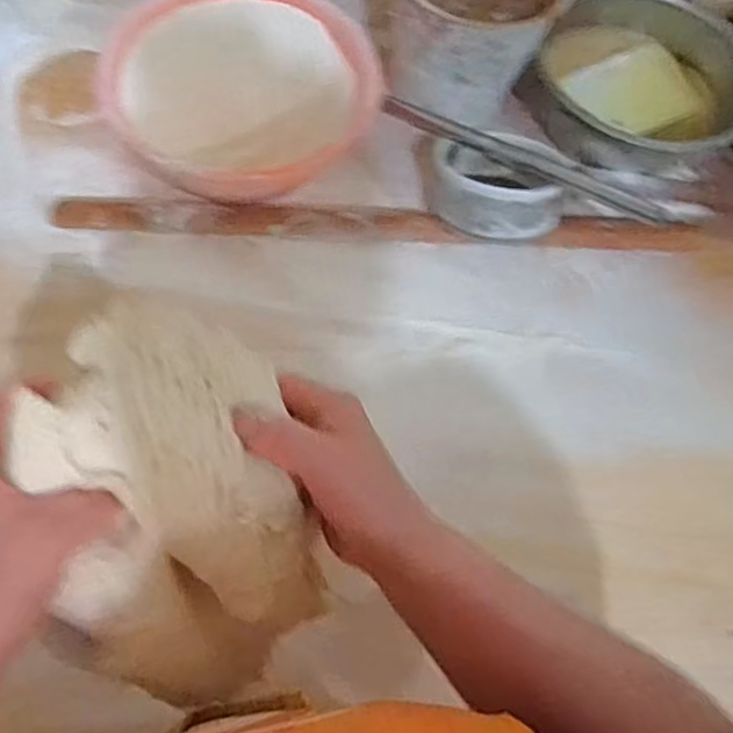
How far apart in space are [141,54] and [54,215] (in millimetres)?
190

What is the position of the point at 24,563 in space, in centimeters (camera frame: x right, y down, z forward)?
(-15.7, 8.7, 32.5)

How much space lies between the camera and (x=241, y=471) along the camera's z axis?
372 mm

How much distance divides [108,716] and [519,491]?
1.286 ft

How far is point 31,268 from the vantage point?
2.141 feet

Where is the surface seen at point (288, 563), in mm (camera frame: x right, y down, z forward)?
(-45, 102, 403)

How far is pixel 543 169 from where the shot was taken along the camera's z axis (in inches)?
26.58

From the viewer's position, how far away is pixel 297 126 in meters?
0.724

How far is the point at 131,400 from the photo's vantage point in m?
0.367

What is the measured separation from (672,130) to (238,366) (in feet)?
2.022

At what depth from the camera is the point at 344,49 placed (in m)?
0.692

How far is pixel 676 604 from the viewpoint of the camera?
2.206 ft

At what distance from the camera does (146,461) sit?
0.357m

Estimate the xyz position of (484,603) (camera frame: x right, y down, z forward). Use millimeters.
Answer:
(57, 116, 397)

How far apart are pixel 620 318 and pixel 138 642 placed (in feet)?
1.754

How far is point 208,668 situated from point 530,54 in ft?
1.945

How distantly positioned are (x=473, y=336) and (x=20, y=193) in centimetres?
47.8

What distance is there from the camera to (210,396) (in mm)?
378
